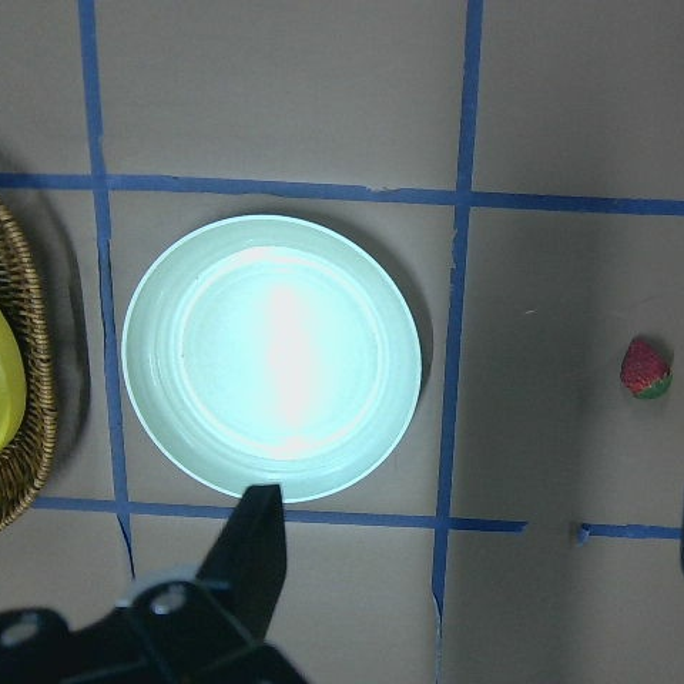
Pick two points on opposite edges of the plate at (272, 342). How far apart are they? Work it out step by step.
Physical size ≈ 19.9 cm
Edges: (121, 341), (420, 372)
Size in pixels = √((420 − 121)² + (372 − 341)²) = 301 px
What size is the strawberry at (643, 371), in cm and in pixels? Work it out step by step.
Physical size ≈ 3.6 cm
Edges: (626, 354), (664, 393)
Size in pixels = √((664 − 626)² + (393 − 354)²) = 54 px
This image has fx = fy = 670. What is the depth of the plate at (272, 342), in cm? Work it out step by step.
Depth = focal length × physical size / size in pixels = 670 × 19.9 / 301 = 44.3 cm
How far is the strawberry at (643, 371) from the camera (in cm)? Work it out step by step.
Depth = focal length × physical size / size in pixels = 670 × 3.6 / 54 = 44.7 cm
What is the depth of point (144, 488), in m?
0.490
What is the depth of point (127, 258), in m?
0.447
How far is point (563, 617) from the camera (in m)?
0.515
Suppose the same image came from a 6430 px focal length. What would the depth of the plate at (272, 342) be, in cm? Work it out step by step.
Depth = focal length × physical size / size in pixels = 6430 × 19.9 / 301 = 425.1 cm
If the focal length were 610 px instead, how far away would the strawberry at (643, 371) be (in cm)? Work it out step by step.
Depth = focal length × physical size / size in pixels = 610 × 3.6 / 54 = 40.7 cm
